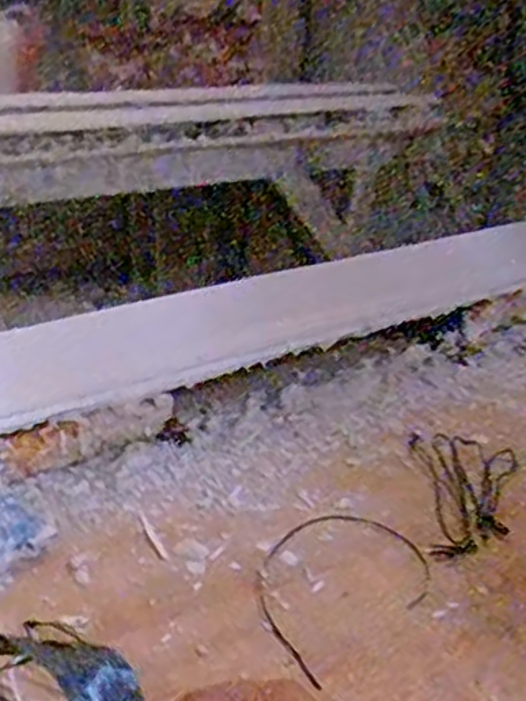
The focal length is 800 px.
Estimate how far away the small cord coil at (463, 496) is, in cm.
63.3
